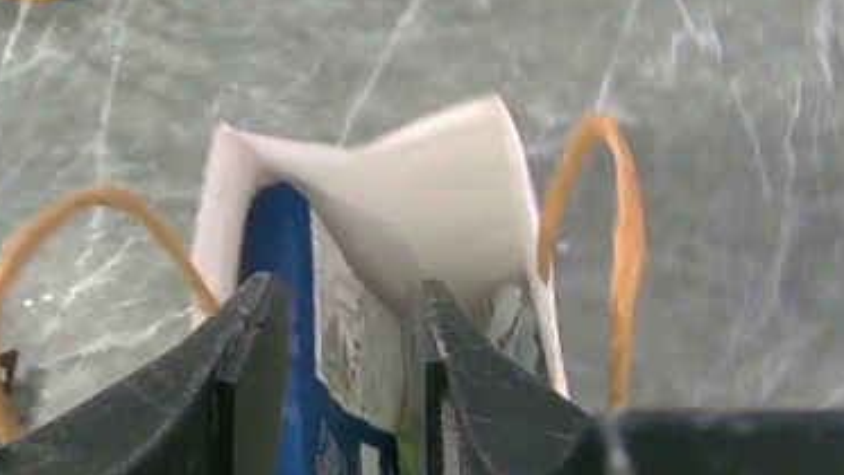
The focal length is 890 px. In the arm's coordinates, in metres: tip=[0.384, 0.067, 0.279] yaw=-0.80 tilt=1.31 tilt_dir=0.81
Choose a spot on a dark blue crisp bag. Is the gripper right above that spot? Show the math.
Dark blue crisp bag: pixel (342, 428)
Where the gripper would land: (463, 472)
Gap right in the picture ≈ -0.027 m
Gap up in the picture ≈ -0.003 m
Picture right, in the arm's axes = (cos(yaw), sin(yaw)) = (cos(-0.80), sin(-0.80)) = (0.697, -0.717)
Picture up, in the arm's axes = (-sin(yaw), cos(yaw)) = (0.717, 0.697)
Move = gap right × picture right + gap up × picture up = -0.027 × (0.697, -0.717) + (-0.003) × (0.717, 0.697) = (-0.021, 0.017) m
Goal = tip + move = (0.384, 0.067) + (-0.021, 0.017) = (0.363, 0.084) m
Distance to move = √((-0.021)² + 0.017²) = 0.027 m
Lined up (within 0.02 m)? 0.027 ≥ 0.02, so no
